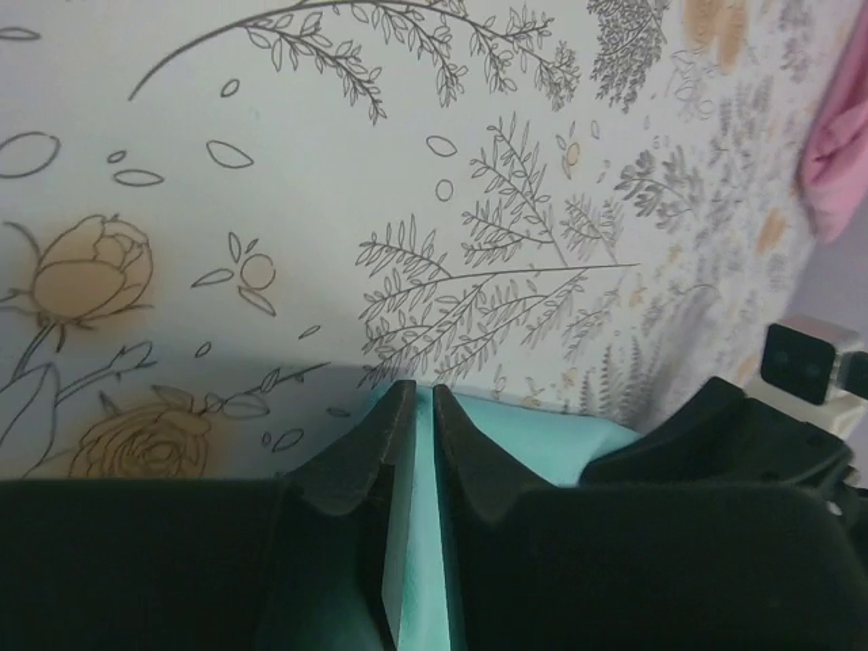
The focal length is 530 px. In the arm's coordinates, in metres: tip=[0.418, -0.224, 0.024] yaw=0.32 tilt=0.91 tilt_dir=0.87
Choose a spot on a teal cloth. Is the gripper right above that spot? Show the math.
Teal cloth: pixel (552, 444)
Going straight down, the gripper lands at: (403, 386)
Offset right in the picture ≈ 0.089 m
Offset up in the picture ≈ -0.068 m
Picture right, in the arm's axes = (cos(yaw), sin(yaw)) = (cos(0.32), sin(0.32)) = (0.949, 0.315)
Picture up, in the arm's axes = (-sin(yaw), cos(yaw)) = (-0.315, 0.949)
Move = offset right × picture right + offset up × picture up = 0.089 × (0.949, 0.315) + (-0.068) × (-0.315, 0.949) = (0.106, -0.036) m
Goal = tip + move = (0.418, -0.224) + (0.106, -0.036) = (0.524, -0.260) m
Distance to move = √(0.106² + (-0.036)²) = 0.112 m
Lined up (within 0.02 m)? 0.112 ≥ 0.02, so no
